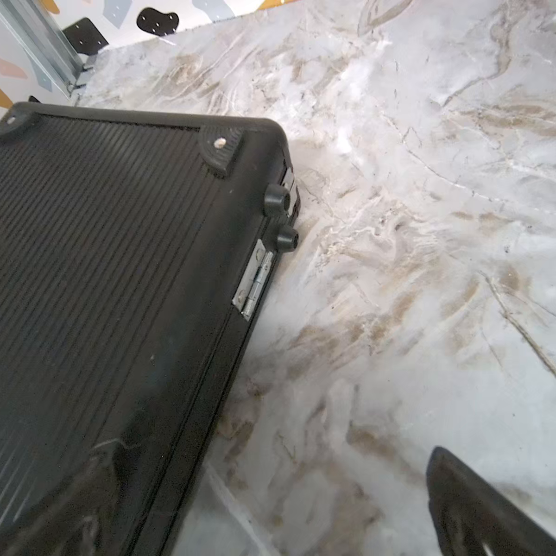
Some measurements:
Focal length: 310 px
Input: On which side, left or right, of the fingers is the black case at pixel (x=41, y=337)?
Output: left
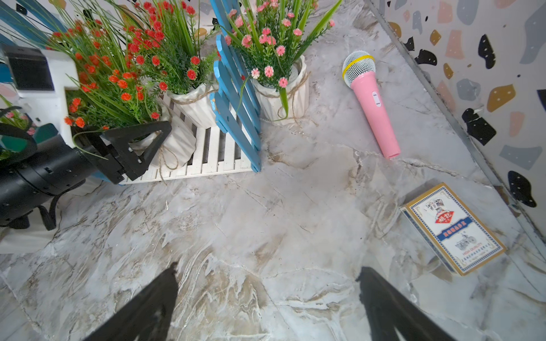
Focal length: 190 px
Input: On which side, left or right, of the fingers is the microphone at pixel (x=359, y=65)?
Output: right
